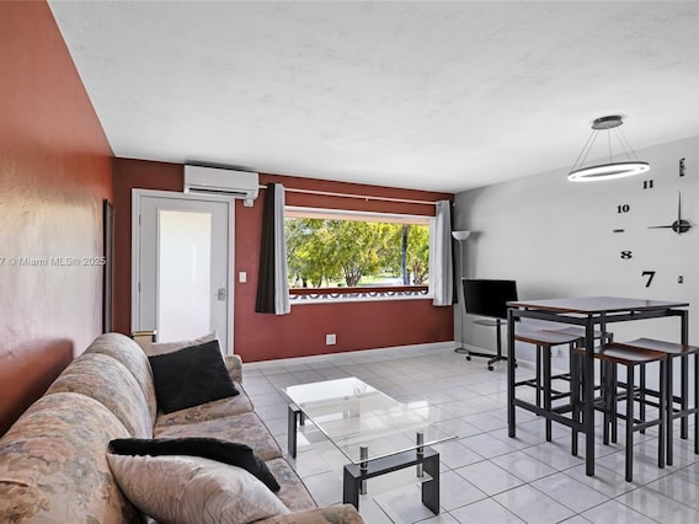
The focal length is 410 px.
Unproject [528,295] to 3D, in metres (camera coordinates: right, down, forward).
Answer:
(2.22, 0.42, 5.10)

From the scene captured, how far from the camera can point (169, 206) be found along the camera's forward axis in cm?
445

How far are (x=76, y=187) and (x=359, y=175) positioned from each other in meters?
3.25

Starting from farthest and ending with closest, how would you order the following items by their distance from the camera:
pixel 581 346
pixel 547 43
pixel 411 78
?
pixel 581 346
pixel 411 78
pixel 547 43

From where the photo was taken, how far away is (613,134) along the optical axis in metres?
3.50

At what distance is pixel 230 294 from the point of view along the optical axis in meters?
4.73

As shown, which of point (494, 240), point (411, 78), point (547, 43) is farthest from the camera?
point (494, 240)

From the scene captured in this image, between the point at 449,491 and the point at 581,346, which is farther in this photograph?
the point at 581,346

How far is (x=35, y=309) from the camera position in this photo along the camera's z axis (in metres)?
1.55

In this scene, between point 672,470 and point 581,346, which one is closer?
point 672,470

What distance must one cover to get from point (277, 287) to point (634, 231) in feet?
12.3

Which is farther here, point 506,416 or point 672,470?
point 506,416

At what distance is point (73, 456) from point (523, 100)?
2974 mm

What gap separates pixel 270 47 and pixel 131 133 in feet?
6.41

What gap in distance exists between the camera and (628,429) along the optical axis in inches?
98.0

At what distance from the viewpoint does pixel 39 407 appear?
123cm

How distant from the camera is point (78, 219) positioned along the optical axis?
7.68 feet

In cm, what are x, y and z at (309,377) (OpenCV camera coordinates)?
(-46, 130, 462)

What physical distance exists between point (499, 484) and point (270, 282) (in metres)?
3.18

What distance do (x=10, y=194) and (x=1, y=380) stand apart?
23.0 inches

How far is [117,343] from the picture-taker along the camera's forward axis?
2.27 m

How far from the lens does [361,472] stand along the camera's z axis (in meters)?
1.96

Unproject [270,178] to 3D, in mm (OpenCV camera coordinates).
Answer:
(-964, -1006, 4928)
